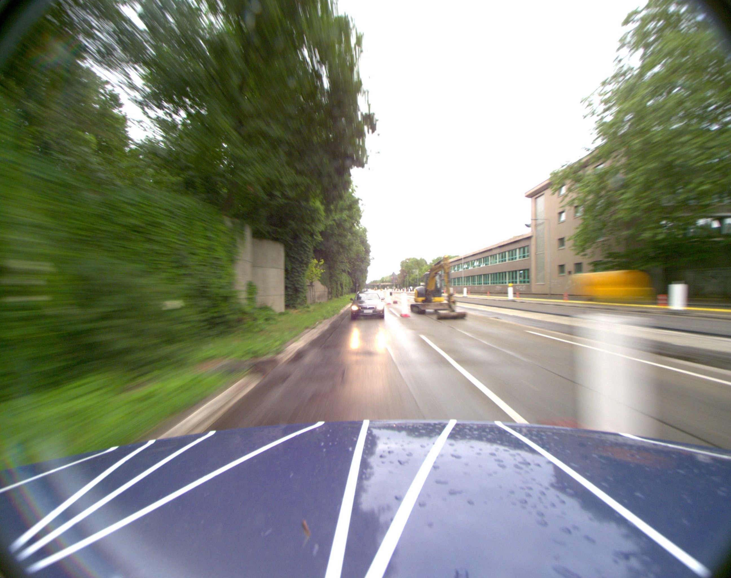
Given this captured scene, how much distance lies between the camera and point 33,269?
3.48 metres

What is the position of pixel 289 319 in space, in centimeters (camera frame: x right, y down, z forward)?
(-372, 134, 1235)

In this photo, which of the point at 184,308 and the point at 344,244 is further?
the point at 344,244

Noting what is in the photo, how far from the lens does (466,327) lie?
10260mm

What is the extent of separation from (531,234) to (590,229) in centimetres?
1978

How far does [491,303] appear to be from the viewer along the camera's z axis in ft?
69.7

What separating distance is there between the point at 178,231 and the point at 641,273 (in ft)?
127

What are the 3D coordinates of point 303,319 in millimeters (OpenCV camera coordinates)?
(-2999, 1321, 12103)

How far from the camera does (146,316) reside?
4.63m

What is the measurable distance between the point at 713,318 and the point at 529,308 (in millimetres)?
6998

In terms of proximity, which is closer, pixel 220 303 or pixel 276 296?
pixel 220 303

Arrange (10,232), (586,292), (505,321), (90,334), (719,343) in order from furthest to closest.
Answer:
1. (586,292)
2. (505,321)
3. (719,343)
4. (90,334)
5. (10,232)

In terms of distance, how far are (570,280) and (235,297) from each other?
133 feet

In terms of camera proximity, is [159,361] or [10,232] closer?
[10,232]

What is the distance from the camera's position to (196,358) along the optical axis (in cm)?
576

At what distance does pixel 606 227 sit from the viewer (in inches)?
1019

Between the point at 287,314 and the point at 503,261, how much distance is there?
50825 mm

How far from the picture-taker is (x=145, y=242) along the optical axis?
278 inches

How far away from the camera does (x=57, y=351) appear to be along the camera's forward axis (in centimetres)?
396

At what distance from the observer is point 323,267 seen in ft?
90.7

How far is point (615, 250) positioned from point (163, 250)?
3851cm

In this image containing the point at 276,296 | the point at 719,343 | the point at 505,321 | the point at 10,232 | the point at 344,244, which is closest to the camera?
the point at 10,232

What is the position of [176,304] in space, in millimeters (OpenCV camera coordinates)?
(-4322, 278, 5840)
